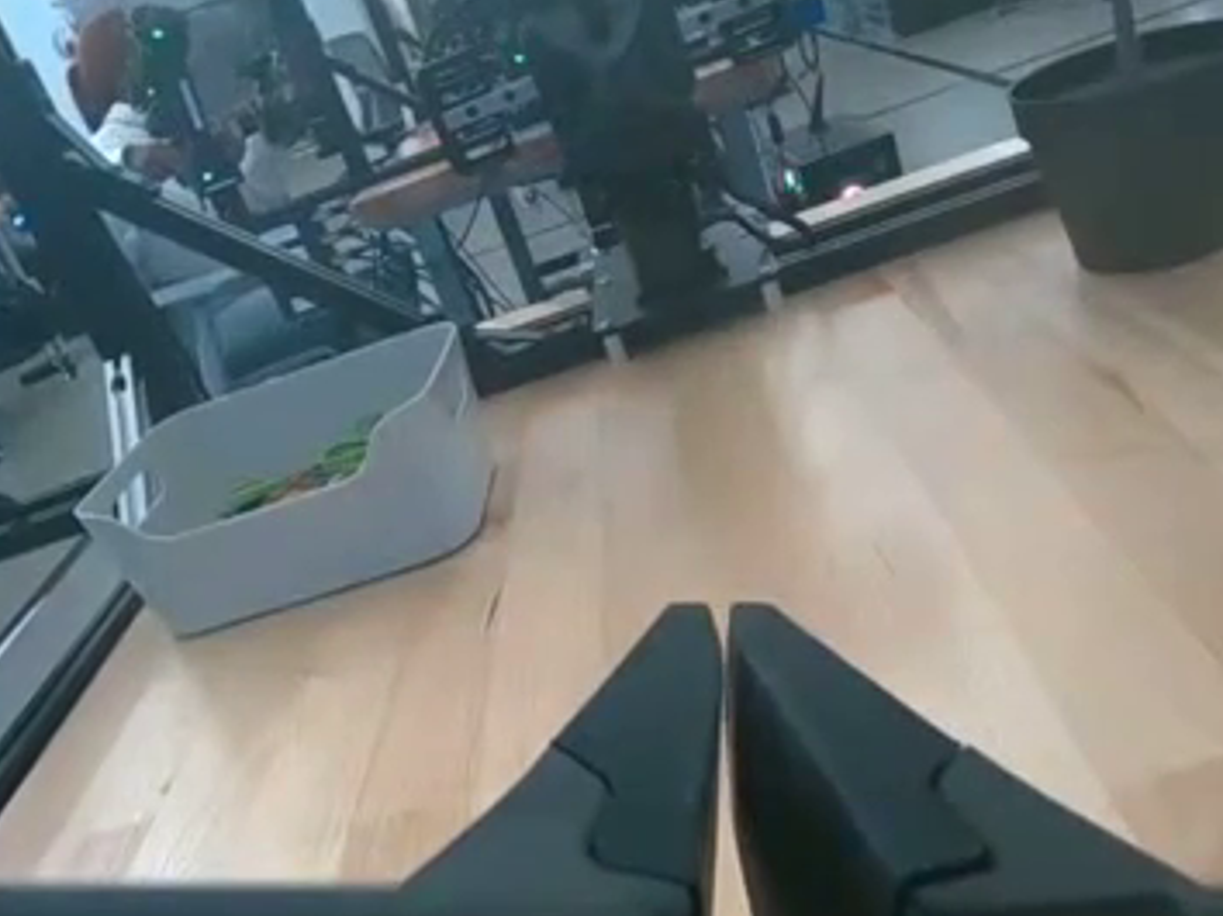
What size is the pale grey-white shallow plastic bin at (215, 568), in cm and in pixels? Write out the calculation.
Real size ≈ 19.2 cm
Opposite edges: (105, 554), (477, 426)
Size in the image = sqrt((477 - 105)^2 + (554 - 426)^2) = 393 px
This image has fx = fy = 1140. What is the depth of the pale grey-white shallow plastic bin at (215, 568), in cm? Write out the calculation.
Distance from the camera = focal length * real size / size in the image = 1140 * 19.2 / 393 = 55.7 cm
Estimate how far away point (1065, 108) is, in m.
0.553
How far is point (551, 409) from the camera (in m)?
0.705
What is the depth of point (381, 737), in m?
0.438
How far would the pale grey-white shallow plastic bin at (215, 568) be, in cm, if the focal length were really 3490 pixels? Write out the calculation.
Distance from the camera = focal length * real size / size in the image = 3490 * 19.2 / 393 = 170.5 cm
